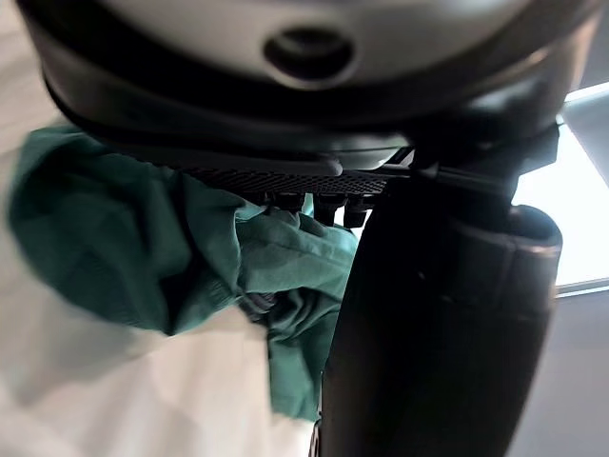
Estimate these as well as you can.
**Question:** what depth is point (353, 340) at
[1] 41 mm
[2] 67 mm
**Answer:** 2

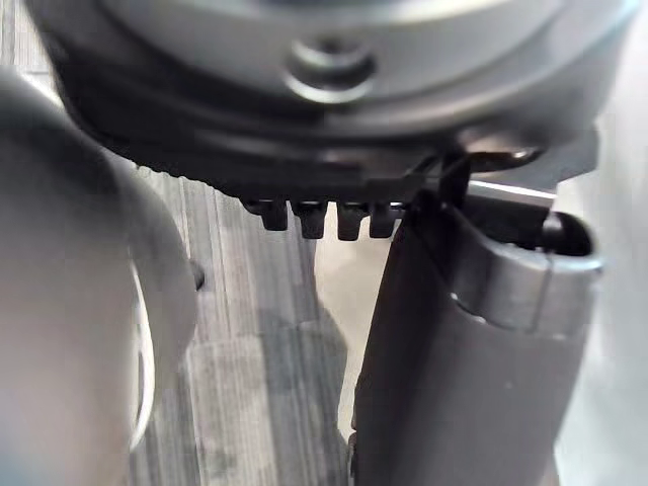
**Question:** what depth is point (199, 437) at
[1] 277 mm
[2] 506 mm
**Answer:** 2

